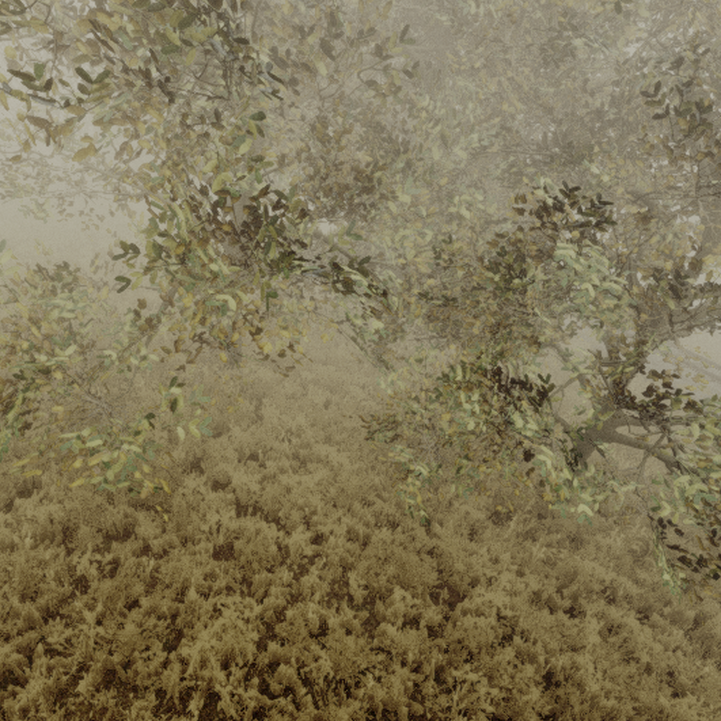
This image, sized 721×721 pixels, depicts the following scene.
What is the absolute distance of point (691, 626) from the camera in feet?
20.7

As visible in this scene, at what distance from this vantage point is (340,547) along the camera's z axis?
6273 millimetres

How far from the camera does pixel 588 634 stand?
5797 mm

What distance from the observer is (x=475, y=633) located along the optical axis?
5546 millimetres

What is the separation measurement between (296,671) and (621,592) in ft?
16.8

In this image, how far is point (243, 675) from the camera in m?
4.65

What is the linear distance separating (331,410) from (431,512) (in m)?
3.08

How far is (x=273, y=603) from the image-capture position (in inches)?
215

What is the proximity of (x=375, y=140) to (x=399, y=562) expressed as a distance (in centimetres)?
626

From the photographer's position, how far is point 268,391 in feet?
31.9

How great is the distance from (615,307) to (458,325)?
7.54 feet

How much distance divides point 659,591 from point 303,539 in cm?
558

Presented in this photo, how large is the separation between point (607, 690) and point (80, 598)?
650 cm

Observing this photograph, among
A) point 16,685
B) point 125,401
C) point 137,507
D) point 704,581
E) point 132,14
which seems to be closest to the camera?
point 132,14

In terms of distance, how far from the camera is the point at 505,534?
737cm

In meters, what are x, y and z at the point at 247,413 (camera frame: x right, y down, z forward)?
(-2.28, 1.08, 8.50)

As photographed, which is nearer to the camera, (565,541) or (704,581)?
(704,581)

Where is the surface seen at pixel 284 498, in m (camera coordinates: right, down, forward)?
(-1.24, 2.23, 6.79)

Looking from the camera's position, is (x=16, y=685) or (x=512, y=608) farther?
(x=512, y=608)

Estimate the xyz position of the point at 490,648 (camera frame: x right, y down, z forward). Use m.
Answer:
(1.57, 3.54, 5.31)

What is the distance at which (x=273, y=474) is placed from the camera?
7641 millimetres

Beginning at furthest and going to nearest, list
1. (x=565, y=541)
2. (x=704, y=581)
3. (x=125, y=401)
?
(x=125, y=401)
(x=565, y=541)
(x=704, y=581)

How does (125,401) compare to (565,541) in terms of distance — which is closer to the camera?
(565,541)
